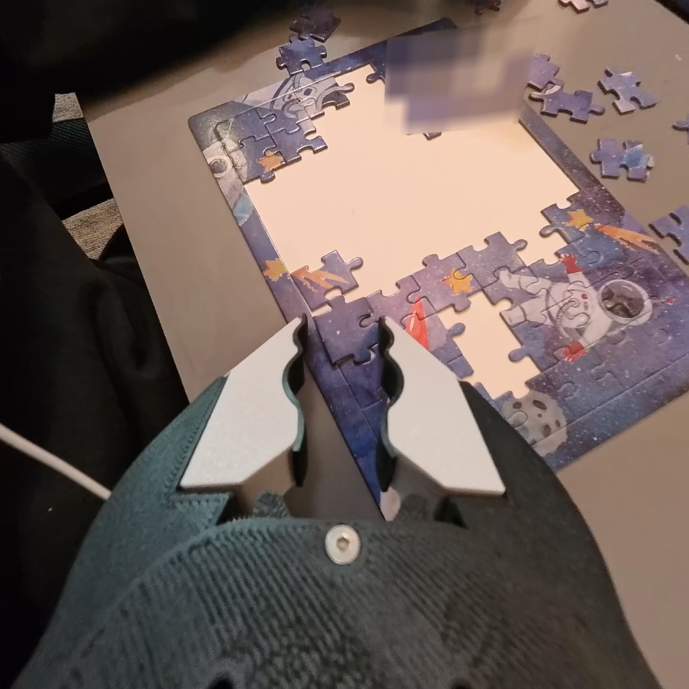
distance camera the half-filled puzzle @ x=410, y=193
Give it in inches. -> 7.3 in
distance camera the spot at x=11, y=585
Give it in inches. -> 3.9 in
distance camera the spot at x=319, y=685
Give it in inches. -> 1.4 in
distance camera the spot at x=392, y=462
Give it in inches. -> 2.8 in
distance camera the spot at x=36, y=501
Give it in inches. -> 4.4 in
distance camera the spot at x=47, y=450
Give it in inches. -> 4.7 in
